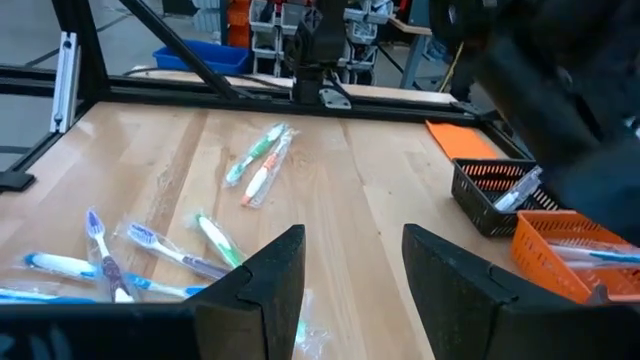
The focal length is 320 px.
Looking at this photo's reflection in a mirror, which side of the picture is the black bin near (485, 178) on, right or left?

left

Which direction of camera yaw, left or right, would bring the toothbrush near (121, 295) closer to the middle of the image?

left

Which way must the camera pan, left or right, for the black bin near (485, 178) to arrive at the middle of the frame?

right

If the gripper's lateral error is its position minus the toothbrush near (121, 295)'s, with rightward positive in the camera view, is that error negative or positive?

positive

